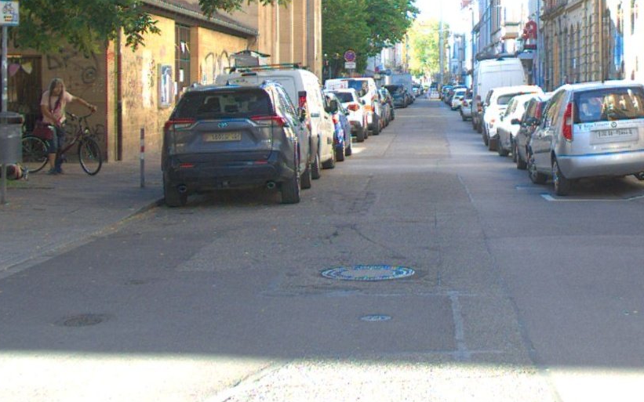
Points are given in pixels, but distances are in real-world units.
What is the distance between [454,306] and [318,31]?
207ft

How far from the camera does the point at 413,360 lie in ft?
23.8

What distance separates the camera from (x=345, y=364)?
23.4 feet

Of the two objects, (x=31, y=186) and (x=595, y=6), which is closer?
(x=31, y=186)

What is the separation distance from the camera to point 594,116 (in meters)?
18.6

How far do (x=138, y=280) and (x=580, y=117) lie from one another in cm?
962

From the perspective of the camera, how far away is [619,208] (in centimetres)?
1638

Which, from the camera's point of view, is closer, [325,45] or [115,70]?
[115,70]

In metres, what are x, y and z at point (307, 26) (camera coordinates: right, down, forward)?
(-0.83, -9.14, 69.40)

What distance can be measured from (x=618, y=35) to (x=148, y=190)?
2216 centimetres

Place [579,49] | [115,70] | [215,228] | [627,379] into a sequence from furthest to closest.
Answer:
[579,49] → [115,70] → [215,228] → [627,379]

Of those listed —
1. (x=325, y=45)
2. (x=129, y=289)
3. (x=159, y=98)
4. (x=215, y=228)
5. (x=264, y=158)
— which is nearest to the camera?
(x=129, y=289)

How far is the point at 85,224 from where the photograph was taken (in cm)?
1554

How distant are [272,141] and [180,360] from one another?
10000 mm

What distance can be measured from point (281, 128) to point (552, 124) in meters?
4.32

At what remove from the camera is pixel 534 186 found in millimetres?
20456

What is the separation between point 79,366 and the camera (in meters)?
7.30

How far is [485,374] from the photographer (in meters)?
6.67

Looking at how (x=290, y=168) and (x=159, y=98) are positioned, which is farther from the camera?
(x=159, y=98)

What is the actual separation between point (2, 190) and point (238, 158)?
3.88 m

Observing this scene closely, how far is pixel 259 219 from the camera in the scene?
1537 cm

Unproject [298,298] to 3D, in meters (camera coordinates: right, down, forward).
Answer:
(-0.17, 0.68, 9.41)

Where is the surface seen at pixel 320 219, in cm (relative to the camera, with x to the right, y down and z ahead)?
(-2, 21, 1531)
